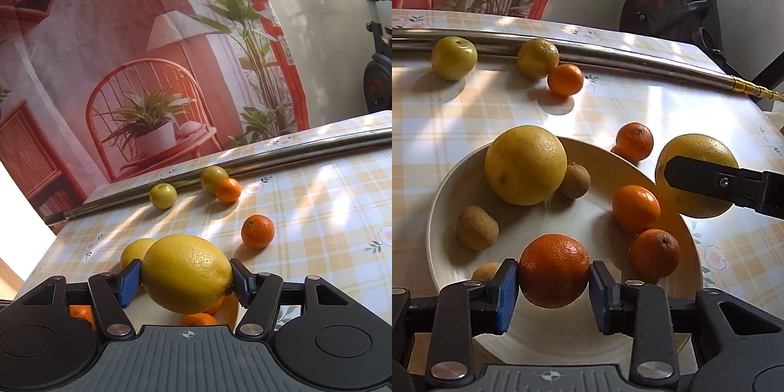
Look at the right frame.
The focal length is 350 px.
| nearer of the plate seen at (x=445, y=223) and the orange seen at (x=554, y=268) | orange |
| width of the orange seen at (x=554, y=268) in scene (inches) | 1.1 |
